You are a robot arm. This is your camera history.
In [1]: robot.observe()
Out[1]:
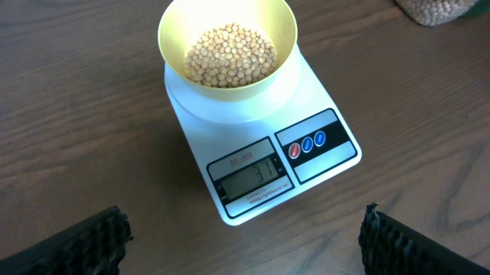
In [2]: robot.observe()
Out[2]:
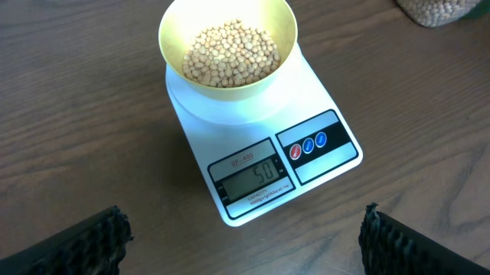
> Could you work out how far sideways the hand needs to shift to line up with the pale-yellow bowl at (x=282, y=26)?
About 0.034 m to the right, I think.
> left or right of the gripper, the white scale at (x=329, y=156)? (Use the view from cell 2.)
The answer is right.
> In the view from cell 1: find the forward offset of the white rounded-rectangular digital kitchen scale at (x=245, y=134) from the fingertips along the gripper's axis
Roughly 0.149 m.
